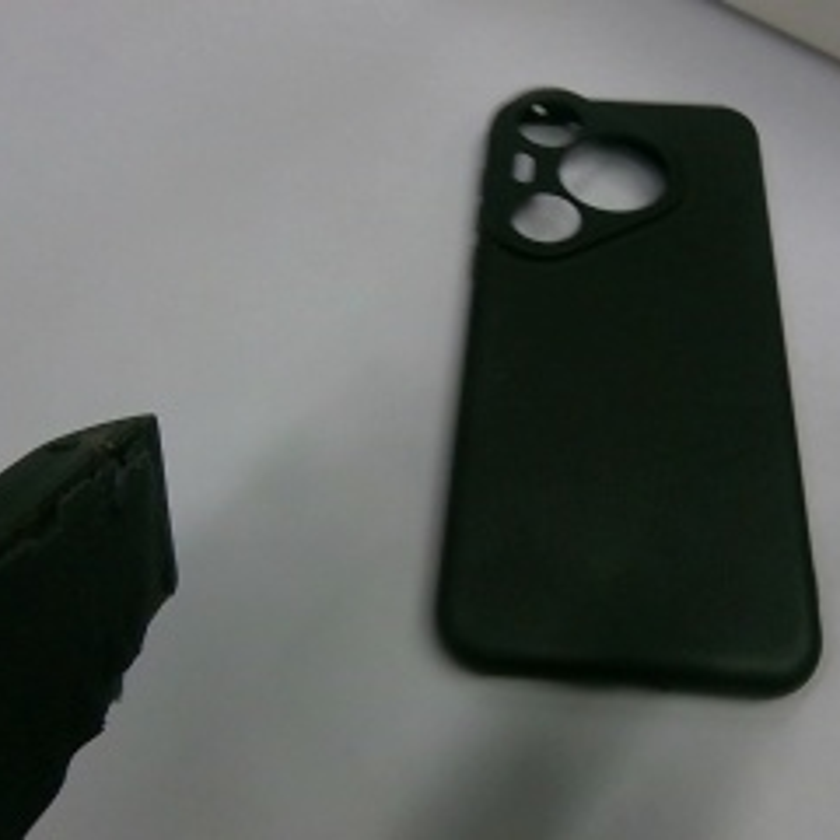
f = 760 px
17 centimeters of clearance, enough for the black phone case?
(A) No
(B) Yes

B

From this vantage point, how far off is the black phone case?
(A) 15.7 centimeters
(B) 9.9 centimeters
(C) 6.3 centimeters

A

